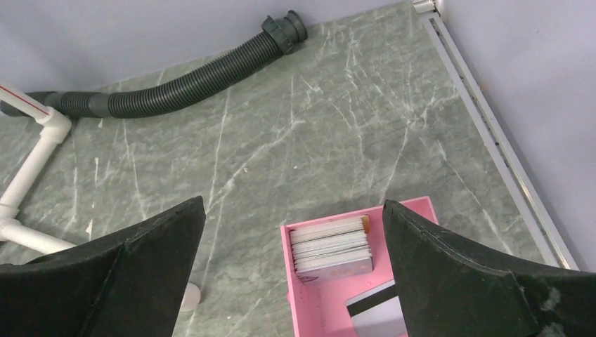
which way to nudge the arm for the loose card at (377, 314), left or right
right
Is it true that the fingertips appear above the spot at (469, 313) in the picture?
yes
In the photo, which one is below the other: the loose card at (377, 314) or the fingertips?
the loose card at (377, 314)
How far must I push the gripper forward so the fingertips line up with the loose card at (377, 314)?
about 16 millimeters
